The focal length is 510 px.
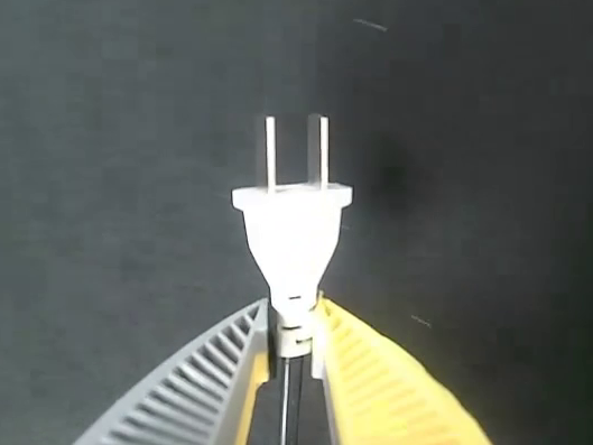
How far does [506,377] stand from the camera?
6.55 inches

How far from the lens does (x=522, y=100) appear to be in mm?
141

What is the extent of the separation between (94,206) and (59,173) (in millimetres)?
14

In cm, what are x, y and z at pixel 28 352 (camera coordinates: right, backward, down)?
(-9.2, -17.7, 4.5)

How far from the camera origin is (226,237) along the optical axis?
0.520 feet

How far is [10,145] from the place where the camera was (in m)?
0.15

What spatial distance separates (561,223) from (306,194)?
0.276 feet

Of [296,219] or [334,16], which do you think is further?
[334,16]

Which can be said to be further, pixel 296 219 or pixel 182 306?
pixel 182 306

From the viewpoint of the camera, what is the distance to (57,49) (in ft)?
0.48

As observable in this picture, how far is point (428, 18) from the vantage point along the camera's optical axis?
13.7 cm

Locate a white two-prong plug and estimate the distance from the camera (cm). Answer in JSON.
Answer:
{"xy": [293, 220], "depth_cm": 11.4}

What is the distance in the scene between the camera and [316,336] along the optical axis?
0.398 ft

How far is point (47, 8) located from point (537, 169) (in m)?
0.14

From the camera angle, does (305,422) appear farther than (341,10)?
Yes

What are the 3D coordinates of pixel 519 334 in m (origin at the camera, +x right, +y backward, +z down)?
(0.071, -0.161, 0.036)

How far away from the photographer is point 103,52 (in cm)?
14.5

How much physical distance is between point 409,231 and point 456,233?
0.01m
